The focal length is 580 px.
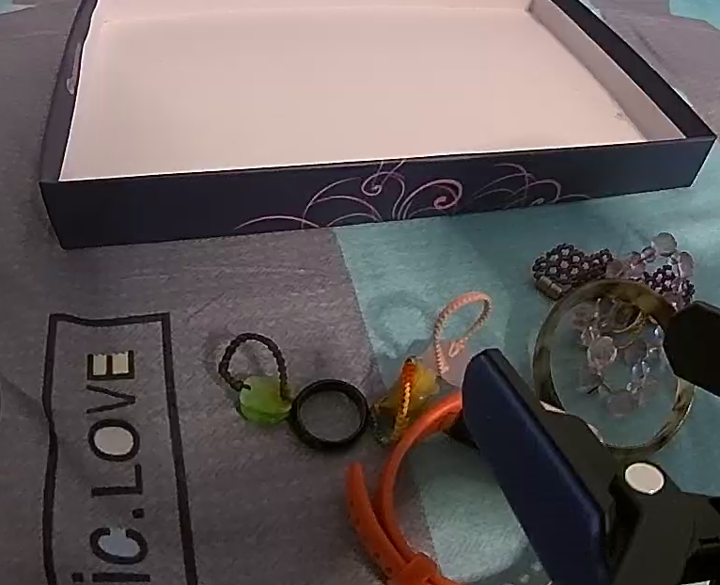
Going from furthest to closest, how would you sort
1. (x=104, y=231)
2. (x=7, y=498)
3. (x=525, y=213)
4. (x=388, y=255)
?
(x=525, y=213) > (x=388, y=255) > (x=104, y=231) > (x=7, y=498)

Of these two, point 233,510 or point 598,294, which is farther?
point 598,294

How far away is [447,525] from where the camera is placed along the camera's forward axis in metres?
0.15

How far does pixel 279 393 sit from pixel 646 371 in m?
0.13

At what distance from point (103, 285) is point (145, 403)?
4.8 cm

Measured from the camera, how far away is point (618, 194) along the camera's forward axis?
247 mm

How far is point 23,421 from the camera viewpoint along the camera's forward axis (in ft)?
0.48

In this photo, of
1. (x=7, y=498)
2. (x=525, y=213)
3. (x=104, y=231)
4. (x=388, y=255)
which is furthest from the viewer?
(x=525, y=213)

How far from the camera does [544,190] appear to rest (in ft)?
0.75

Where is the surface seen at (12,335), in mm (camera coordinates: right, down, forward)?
(-110, 17, 162)

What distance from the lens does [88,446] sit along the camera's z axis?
14.7cm

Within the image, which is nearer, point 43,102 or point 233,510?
point 233,510

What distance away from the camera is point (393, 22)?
1.036 ft

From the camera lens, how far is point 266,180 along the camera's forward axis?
185mm

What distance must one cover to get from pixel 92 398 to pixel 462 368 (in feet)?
0.38

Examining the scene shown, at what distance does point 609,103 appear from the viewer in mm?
299

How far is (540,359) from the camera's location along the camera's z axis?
179mm

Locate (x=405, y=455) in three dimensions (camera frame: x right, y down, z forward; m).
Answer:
(0.014, 0.044, 0.152)

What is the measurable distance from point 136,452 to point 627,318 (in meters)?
0.17

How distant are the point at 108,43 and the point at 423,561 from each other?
0.29m

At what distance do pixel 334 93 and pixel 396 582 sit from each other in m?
0.21

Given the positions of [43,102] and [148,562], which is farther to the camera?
[43,102]

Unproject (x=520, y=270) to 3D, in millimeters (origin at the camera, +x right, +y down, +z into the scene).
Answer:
(61, -7, 214)
